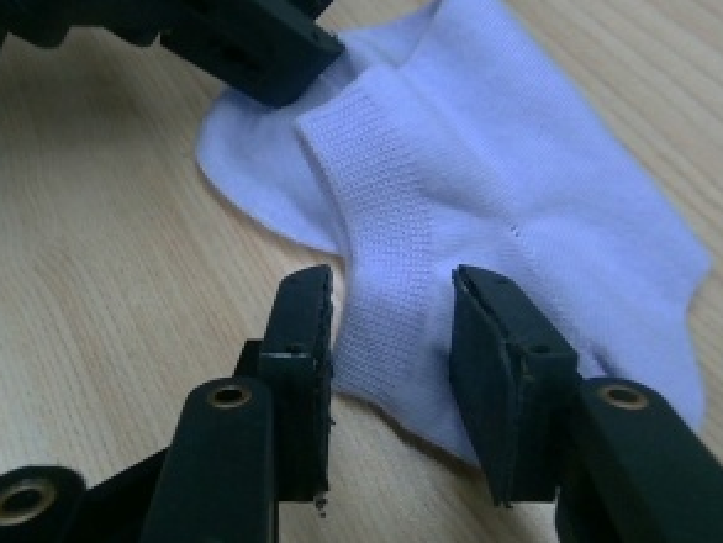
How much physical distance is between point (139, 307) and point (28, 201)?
4.9 centimetres

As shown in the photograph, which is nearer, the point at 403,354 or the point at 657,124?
the point at 403,354

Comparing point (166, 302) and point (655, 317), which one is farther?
point (166, 302)

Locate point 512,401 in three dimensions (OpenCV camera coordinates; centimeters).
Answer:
(1.9, 1.7, 7.0)

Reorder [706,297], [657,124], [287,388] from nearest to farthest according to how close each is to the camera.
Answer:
[287,388] < [706,297] < [657,124]

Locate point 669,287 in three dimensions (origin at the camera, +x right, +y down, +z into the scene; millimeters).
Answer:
(58, 3, 103)

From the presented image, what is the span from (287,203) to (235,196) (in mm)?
19

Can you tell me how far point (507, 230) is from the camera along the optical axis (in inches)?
3.84

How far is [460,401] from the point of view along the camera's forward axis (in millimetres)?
88

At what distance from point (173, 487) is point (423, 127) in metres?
0.07

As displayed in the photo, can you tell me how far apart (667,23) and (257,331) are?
0.15 metres

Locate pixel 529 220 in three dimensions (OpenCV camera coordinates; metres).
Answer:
(0.030, -0.009, 0.098)

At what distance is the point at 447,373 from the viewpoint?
9.3 centimetres

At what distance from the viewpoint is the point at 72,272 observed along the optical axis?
13.1cm

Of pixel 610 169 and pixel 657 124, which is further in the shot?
pixel 657 124

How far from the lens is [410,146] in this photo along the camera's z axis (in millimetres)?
94

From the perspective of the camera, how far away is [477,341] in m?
0.08

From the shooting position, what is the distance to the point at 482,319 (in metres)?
0.08

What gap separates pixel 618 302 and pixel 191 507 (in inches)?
2.96

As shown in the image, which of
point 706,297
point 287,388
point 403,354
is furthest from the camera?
point 706,297

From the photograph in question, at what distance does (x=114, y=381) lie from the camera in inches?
4.64

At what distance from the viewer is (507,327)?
7.4 centimetres

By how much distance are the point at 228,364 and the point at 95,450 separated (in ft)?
0.11
